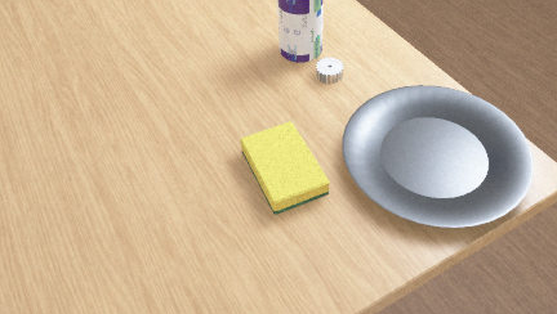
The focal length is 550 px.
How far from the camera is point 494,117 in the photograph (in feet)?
2.352

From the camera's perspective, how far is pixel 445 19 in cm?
224.2

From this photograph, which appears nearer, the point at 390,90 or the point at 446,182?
the point at 446,182

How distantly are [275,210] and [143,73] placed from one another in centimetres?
32.7

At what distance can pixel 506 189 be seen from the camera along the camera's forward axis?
0.646m

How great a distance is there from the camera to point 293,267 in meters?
0.608

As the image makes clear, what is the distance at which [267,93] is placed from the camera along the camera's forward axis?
2.579 feet

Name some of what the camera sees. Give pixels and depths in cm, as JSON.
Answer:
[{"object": "can", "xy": [299, 16], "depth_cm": 75.5}, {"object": "gear", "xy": [329, 71], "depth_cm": 78.5}, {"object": "sponge", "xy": [284, 167], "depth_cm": 66.4}, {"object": "plate", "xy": [437, 156], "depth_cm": 69.3}]

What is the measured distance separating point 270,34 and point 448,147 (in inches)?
13.44

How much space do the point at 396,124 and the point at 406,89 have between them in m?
0.058

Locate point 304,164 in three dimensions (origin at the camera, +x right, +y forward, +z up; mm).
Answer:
(32, 667, -8)

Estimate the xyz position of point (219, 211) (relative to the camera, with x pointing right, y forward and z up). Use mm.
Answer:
(-69, 659, -64)

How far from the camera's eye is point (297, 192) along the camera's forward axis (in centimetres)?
64.0

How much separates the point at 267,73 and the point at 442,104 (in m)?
0.254

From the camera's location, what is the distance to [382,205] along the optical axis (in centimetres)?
63.3

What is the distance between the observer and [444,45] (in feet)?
7.009
